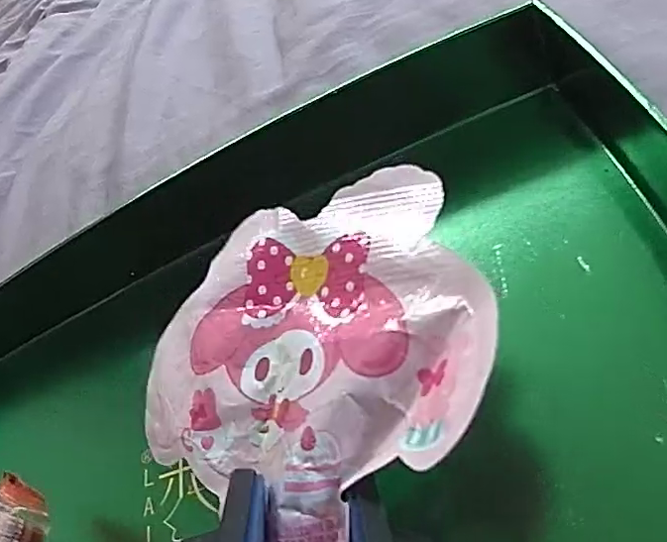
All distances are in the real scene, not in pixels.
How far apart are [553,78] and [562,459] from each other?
0.12m

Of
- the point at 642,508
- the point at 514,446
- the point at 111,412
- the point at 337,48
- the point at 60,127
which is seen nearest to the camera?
the point at 642,508

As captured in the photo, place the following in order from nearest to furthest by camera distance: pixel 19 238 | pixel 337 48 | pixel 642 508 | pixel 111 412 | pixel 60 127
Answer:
pixel 642 508 < pixel 111 412 < pixel 337 48 < pixel 19 238 < pixel 60 127

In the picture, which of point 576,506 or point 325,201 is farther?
point 325,201

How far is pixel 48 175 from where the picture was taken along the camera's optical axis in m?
0.30

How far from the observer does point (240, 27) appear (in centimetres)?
31.4

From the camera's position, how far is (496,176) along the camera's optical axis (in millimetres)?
172

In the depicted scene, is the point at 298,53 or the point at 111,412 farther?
the point at 298,53

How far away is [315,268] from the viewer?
121mm

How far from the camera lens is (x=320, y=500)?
0.11m

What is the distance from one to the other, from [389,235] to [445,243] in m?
0.05

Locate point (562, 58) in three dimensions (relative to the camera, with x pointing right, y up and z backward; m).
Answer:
(0.067, 0.063, -0.163)

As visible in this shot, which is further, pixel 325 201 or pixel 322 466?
pixel 325 201

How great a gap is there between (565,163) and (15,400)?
8.42 inches

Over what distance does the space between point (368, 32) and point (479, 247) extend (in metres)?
0.13

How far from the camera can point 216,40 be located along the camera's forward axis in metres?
0.32

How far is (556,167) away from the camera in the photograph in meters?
0.16

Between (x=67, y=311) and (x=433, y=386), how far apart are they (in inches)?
6.71

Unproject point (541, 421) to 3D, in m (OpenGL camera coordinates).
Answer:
(0.045, -0.032, -0.123)

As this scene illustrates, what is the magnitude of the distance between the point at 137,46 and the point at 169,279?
240 mm

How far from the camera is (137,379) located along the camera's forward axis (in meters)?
0.19

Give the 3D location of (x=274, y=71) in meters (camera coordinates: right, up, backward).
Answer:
(-0.025, 0.089, -0.260)

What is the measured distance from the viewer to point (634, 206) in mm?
144
